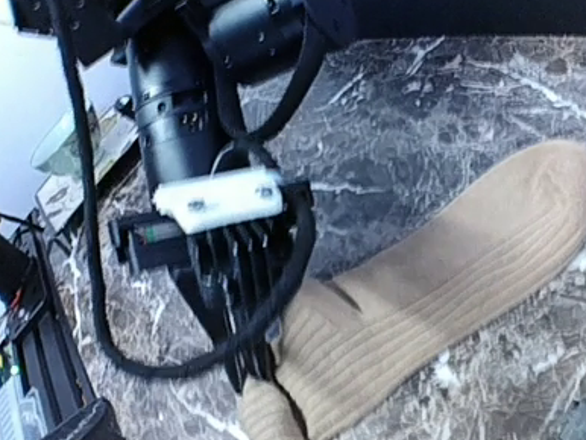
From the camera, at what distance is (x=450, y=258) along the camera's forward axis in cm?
25.3

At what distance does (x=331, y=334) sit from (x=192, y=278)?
0.265ft

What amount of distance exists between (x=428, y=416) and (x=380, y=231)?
11.9 centimetres

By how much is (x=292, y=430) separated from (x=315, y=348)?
48 mm

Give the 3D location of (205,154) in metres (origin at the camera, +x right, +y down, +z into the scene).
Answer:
(-0.042, -0.031, 0.248)

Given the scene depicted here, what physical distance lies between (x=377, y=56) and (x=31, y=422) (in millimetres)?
435

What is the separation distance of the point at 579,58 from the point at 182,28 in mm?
240

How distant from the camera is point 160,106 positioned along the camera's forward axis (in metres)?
0.25

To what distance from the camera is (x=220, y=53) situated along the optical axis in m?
0.23

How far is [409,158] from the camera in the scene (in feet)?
1.06

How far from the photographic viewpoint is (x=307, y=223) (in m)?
0.18

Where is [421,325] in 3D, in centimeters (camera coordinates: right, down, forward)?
(6.0, 5.1, 24.0)

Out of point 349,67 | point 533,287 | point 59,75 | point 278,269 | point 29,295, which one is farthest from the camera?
point 59,75

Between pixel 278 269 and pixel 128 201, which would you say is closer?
pixel 278 269

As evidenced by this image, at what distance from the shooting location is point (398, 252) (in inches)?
10.88

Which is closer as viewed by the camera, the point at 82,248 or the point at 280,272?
the point at 280,272

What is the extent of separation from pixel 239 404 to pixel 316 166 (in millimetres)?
184

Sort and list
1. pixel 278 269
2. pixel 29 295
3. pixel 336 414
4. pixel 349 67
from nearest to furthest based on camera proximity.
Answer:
pixel 278 269 → pixel 336 414 → pixel 349 67 → pixel 29 295

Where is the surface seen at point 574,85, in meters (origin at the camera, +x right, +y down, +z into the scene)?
(0.168, -0.079, 0.272)

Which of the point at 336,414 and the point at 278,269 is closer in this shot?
the point at 278,269

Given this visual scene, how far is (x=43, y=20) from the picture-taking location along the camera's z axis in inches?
8.76

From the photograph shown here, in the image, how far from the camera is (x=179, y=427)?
0.973 ft

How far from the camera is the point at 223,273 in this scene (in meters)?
0.17
